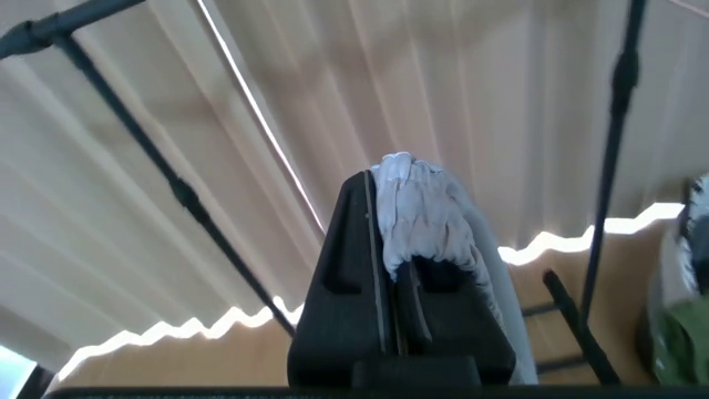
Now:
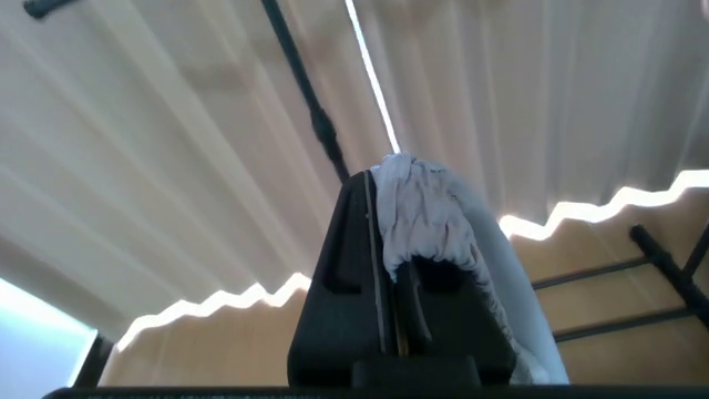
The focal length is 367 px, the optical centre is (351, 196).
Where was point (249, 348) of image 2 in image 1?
[182, 381]
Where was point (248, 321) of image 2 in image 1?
[188, 350]
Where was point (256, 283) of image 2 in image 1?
[194, 317]
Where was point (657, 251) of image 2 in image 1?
[564, 297]
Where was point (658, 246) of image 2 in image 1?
[565, 292]
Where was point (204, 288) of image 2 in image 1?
[146, 321]
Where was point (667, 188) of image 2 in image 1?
[580, 235]
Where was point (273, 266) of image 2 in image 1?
[209, 300]
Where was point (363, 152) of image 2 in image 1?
[278, 198]
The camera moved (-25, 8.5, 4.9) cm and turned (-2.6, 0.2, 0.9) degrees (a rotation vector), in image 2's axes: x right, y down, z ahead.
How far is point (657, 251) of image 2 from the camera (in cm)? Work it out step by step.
Same point in image 1: (564, 297)
Lens distortion: small
With the camera's turn undone = (564, 297) rotated by (2.6, -0.2, -0.9) degrees = (561, 276)
Parallax in x = 561 - 657 = -96 px
Pixels from centre = 561 - 351 = 210 px
Depth = (focal length × move right - pixels from centre × move ahead) / parallax = (367 × (-25) - 210 × 4.9) / (-96) = (-9175 - 1029) / (-96) = -10204 / (-96) = 106.3 cm
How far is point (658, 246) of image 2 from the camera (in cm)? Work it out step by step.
Same point in image 1: (565, 292)
Lens distortion: small
With the camera's turn undone = (565, 292) rotated by (2.6, -0.2, -0.9) degrees = (562, 271)
Parallax in x = 562 - 658 = -96 px
Pixels from centre = 562 - 351 = 211 px
Depth = (focal length × move right - pixels from centre × move ahead) / parallax = (367 × (-25) - 211 × 4.9) / (-96) = (-9175 - 1033.9) / (-96) = -10208.9 / (-96) = 106.3 cm
